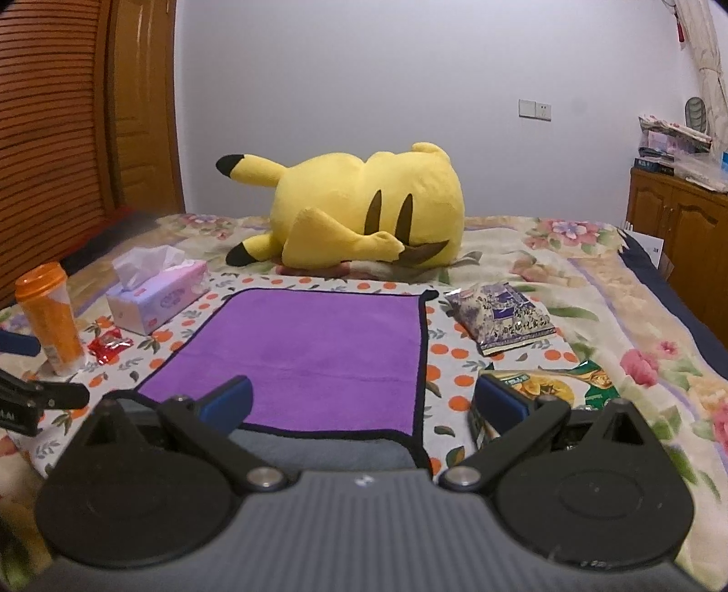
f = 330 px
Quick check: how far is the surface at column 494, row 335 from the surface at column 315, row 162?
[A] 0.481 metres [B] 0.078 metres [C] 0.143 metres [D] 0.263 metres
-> [A]
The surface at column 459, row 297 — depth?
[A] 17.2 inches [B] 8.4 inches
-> [A]
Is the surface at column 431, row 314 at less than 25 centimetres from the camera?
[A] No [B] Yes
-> [A]
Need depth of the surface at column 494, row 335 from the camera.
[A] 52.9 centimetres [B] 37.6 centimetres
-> [B]
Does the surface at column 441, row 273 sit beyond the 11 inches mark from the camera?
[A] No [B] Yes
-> [B]
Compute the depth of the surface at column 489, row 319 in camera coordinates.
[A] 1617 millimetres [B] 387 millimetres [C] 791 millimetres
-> [B]
